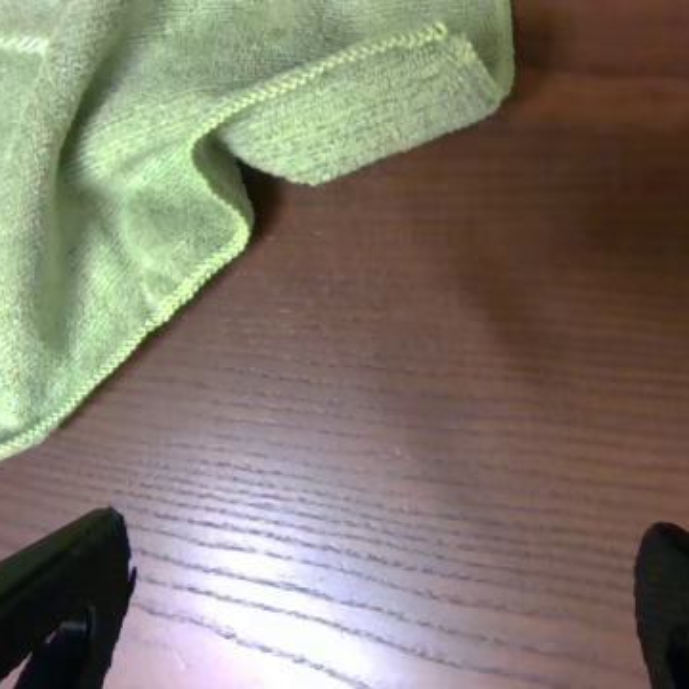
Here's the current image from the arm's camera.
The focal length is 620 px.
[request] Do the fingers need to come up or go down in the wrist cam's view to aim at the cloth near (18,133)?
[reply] up
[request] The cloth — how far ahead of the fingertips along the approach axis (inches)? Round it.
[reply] about 5 inches
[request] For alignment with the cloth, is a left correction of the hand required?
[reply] yes
